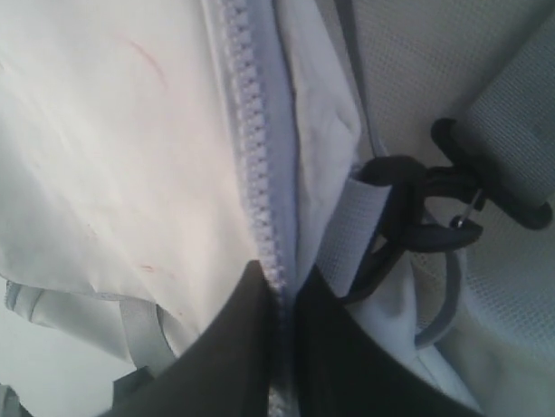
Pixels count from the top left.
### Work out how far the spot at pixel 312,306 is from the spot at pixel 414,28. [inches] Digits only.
4.8

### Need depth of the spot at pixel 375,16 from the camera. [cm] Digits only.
16.9

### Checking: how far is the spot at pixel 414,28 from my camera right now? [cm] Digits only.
16.5

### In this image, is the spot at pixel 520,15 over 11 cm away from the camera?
yep

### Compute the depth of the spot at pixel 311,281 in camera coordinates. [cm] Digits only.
10.8

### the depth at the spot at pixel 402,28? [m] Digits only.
0.167

